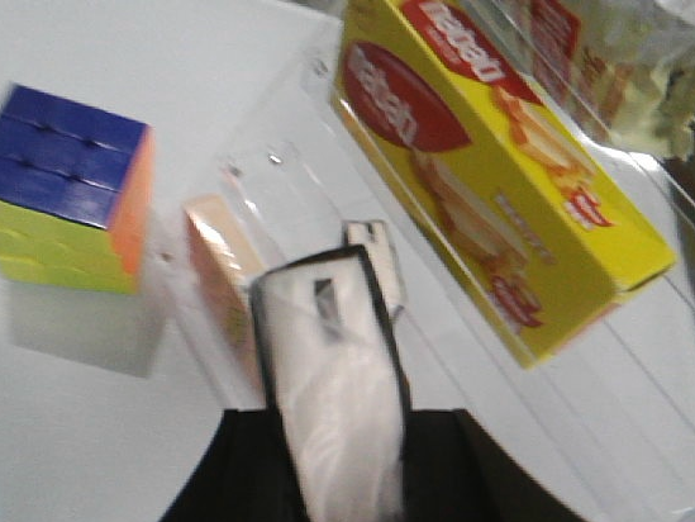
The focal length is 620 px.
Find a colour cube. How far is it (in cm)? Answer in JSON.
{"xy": [55, 186], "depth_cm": 37.6}
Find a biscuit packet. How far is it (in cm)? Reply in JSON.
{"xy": [629, 66], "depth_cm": 24.6}
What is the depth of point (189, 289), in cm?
46.3
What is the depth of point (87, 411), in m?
0.409
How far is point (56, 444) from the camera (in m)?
0.395
